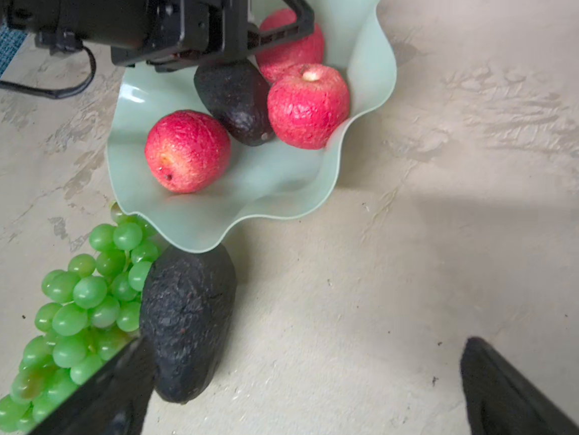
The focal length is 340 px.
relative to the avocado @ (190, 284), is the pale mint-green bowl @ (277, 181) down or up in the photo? up
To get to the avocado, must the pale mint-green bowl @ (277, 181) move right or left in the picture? left
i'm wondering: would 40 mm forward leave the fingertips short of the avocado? yep
